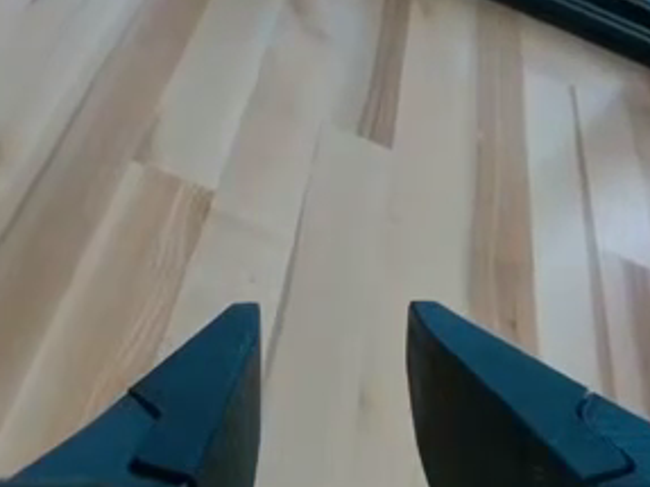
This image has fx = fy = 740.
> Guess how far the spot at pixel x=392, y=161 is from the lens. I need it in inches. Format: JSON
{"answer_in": 16.6}
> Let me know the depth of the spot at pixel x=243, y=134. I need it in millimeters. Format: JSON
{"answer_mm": 388}
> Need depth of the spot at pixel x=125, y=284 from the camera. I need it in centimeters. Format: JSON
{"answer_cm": 30.8}
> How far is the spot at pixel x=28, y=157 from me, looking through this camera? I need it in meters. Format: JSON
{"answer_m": 0.326}
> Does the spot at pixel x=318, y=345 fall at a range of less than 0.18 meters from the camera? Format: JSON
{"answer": false}
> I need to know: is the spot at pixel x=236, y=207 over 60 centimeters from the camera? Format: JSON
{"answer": false}
